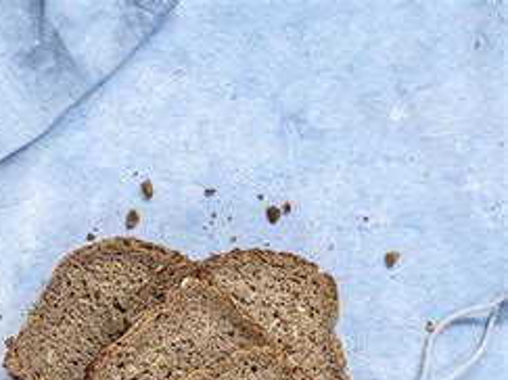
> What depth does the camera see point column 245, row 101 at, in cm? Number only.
126.0
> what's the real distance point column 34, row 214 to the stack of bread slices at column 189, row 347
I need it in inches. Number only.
4.6
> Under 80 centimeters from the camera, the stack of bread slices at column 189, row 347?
No.
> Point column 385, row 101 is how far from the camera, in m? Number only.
1.260
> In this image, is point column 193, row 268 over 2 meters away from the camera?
No.
